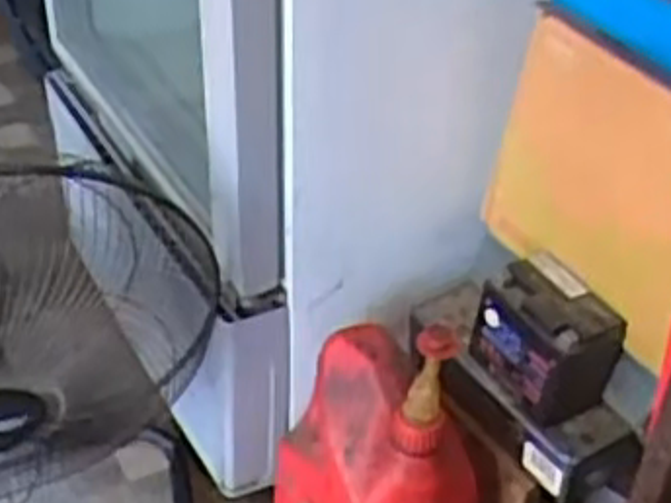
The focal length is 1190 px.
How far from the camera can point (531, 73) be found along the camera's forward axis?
1.050 meters

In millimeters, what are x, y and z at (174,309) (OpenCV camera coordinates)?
(-157, 56, 1149)

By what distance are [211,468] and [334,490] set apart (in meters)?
0.248

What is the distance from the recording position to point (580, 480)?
109.1 centimetres

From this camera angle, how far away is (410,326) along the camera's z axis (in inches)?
49.73

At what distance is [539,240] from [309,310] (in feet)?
0.806

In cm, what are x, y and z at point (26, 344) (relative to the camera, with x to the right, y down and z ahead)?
(-30.5, 9.1, 114.5)

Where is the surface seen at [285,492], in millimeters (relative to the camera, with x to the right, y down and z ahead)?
(-53, 256, 1255)

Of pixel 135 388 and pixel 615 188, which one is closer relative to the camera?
pixel 615 188

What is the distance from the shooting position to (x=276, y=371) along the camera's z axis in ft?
4.030

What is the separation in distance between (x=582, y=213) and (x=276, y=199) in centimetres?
26.7

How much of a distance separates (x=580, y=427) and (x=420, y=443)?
0.516 ft

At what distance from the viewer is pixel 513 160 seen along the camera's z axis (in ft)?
3.593

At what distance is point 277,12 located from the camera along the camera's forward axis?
866 millimetres

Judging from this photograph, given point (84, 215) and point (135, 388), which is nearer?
point (84, 215)

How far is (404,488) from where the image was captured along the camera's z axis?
1066 mm

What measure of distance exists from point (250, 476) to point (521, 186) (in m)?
0.456

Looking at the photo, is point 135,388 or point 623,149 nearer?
point 623,149

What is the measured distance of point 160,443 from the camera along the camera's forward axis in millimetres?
1388

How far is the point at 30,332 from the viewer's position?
113.4cm

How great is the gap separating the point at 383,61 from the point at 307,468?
41.1cm
